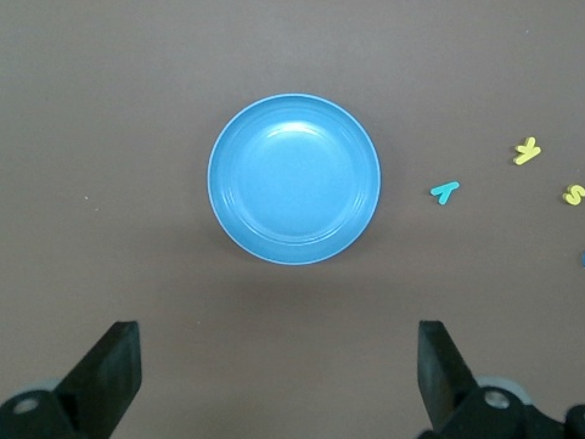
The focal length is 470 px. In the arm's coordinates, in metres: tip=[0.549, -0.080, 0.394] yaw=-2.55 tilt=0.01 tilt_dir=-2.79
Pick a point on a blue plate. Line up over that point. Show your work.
Blue plate: pixel (294, 183)
Where the gripper would land: (299, 175)
Error right in the image ≈ -0.006 m
Error up in the image ≈ -0.008 m
Image right, in the arm's axes = (cos(yaw), sin(yaw)) = (cos(-2.55), sin(-2.55)) = (-0.830, -0.558)
Image up, in the arm's axes = (-sin(yaw), cos(yaw)) = (0.558, -0.830)
Move = error right × image right + error up × image up = -0.006 × (-0.830, -0.558) + (-0.008) × (0.558, -0.830) = (0.001, 0.010) m
Target = tip + move = (0.549, -0.080) + (0.001, 0.010) = (0.550, -0.070) m
Length of the move = √(0.001² + 0.010²) = 0.010 m
Lined up before the move (within 0.02 m)? 0.010 < 0.02, so yes
